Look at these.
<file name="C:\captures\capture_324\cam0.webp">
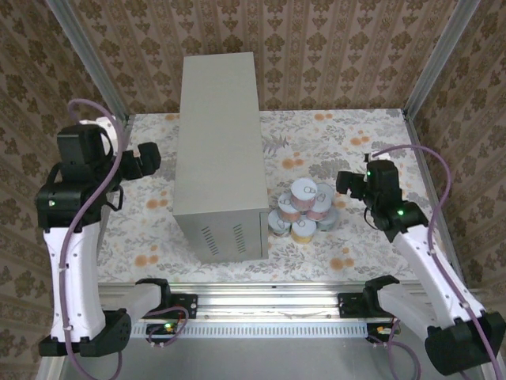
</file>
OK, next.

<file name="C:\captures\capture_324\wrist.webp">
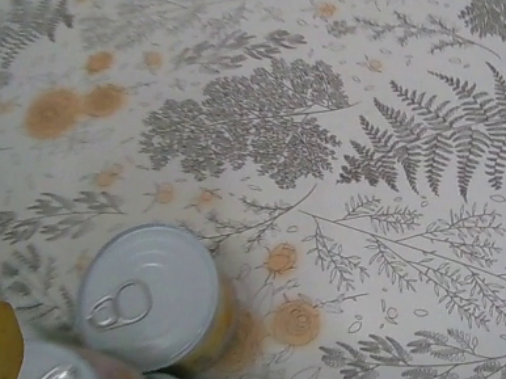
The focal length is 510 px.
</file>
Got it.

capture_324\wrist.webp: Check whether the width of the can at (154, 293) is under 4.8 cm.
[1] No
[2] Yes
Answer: 1
